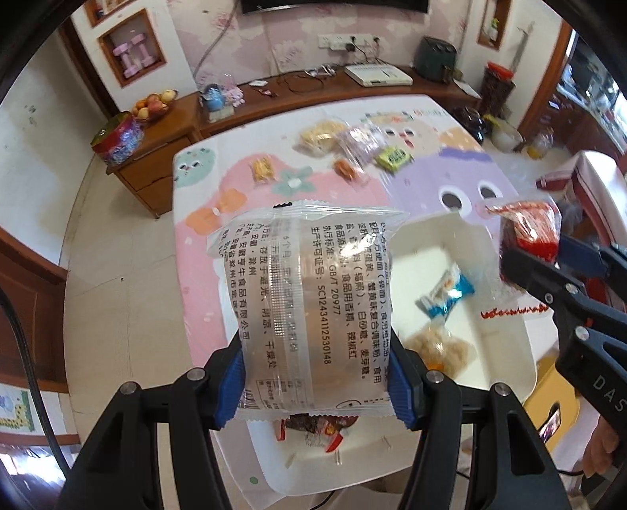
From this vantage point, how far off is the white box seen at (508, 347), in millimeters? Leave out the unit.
217
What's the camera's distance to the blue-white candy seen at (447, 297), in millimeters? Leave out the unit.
277
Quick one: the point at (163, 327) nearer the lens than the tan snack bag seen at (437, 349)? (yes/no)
no
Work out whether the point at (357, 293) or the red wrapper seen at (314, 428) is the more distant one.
red wrapper seen at (314, 428)
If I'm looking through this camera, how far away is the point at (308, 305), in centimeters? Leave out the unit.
9.0
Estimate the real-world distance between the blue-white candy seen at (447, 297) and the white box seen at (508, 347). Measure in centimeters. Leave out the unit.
11.2
